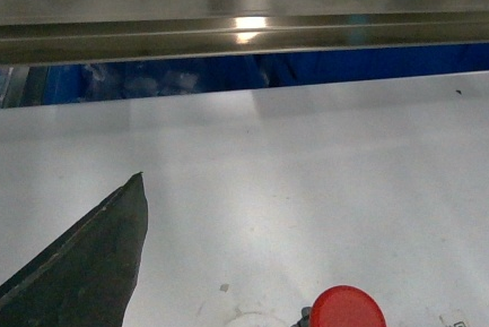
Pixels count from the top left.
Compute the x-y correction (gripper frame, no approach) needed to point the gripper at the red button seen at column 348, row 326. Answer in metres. The sideways and vertical offset from the gripper's axis to the red button seen at column 348, row 326 is 0.018 m to the right and 0.128 m down.
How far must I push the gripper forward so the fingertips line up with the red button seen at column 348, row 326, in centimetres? Looks like 5.5 cm.
